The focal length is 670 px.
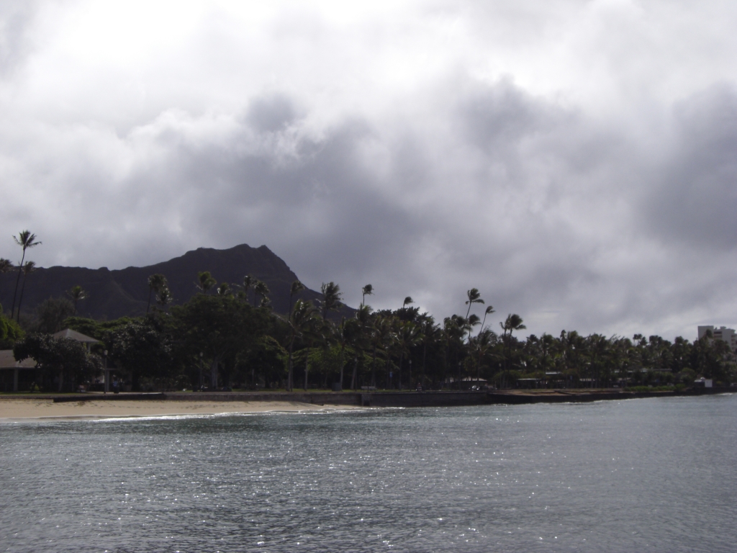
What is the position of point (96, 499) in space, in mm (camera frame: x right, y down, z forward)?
(-8677, 7095, 21406)

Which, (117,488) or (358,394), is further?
(358,394)

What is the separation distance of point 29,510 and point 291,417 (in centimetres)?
3811

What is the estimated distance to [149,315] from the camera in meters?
71.7

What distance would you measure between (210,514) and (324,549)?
511 centimetres

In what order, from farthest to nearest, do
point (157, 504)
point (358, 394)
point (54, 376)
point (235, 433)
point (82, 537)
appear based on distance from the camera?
1. point (358, 394)
2. point (54, 376)
3. point (235, 433)
4. point (157, 504)
5. point (82, 537)

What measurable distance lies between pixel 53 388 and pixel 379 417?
33.8m

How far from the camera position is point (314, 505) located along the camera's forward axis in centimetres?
2108

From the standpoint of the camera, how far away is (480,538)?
56.9 ft

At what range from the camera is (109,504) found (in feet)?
68.0

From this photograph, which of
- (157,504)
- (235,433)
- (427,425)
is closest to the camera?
(157,504)

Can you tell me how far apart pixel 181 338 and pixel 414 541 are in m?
60.2

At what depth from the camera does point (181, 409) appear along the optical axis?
57.0 meters

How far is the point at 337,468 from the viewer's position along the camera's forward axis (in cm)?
2869

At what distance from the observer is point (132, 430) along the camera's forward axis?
1649 inches

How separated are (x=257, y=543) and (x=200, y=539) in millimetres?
1503

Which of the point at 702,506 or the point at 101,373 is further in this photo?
the point at 101,373

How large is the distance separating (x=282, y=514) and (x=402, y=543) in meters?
4.58

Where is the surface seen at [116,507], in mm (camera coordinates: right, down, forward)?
(-7619, 6988, 20297)

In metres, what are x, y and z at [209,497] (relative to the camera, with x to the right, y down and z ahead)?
(-5.25, 7.30, 22.23)

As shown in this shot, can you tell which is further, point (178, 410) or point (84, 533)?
point (178, 410)

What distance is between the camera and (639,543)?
57.2 ft

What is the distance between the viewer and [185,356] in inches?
2832
